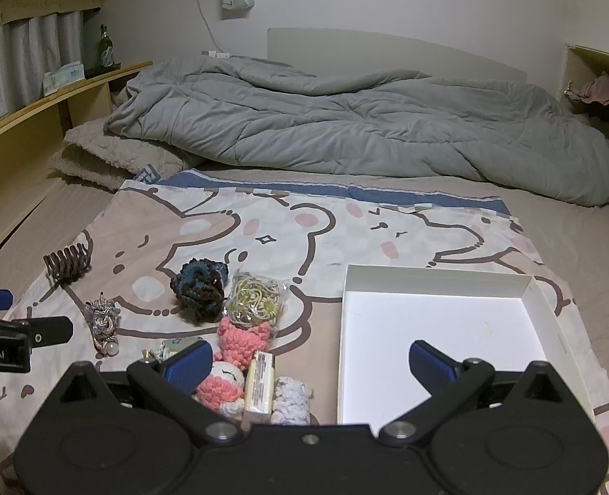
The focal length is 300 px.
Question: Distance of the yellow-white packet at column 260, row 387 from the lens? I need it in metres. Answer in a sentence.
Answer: The yellow-white packet at column 260, row 387 lies at roughly 0.269 m from the camera.

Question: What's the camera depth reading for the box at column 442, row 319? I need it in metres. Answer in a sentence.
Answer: In camera coordinates, the box at column 442, row 319 has a depth of 0.394 m.

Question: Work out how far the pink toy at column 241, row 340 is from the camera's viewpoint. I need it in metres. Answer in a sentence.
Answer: The range from the camera to the pink toy at column 241, row 340 is 0.326 m.

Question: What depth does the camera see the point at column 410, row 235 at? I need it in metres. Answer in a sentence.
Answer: The camera is separated from the point at column 410, row 235 by 0.555 m.

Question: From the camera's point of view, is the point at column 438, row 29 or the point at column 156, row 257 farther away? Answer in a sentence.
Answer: Between the point at column 156, row 257 and the point at column 438, row 29, the greater distance from the camera belongs to the point at column 438, row 29.

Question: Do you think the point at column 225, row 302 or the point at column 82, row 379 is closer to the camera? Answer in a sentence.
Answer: Comparing the point at column 225, row 302 and the point at column 82, row 379, the smaller distance from the camera belongs to the point at column 82, row 379.

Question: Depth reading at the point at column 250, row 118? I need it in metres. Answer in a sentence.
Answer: The camera's distance to the point at column 250, row 118 comes out to 0.802 m.

